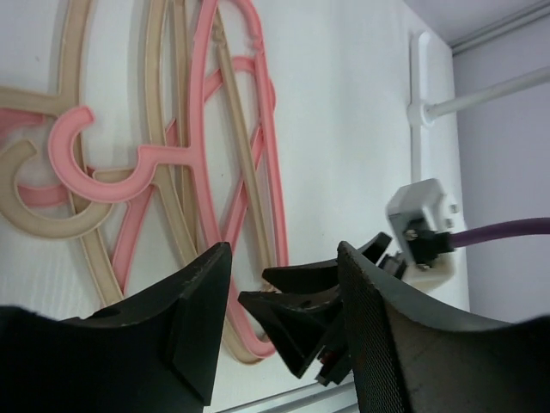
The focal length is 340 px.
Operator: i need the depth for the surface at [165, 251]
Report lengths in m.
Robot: 0.312 m.
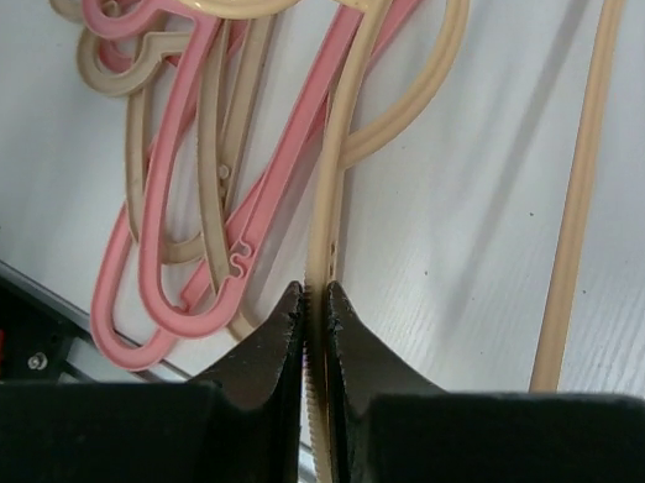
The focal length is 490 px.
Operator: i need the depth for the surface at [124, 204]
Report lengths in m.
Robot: 0.366 m.
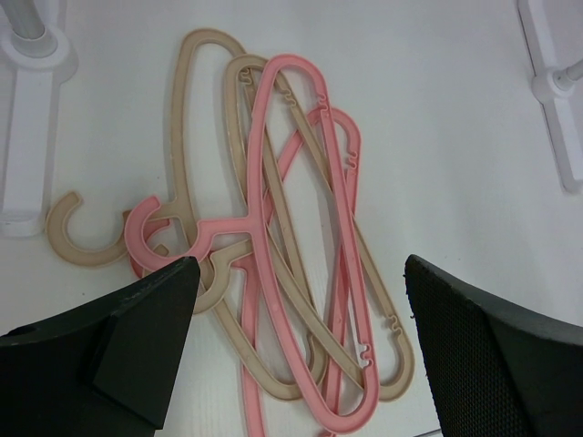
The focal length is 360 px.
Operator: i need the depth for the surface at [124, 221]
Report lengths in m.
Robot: 0.335 m.
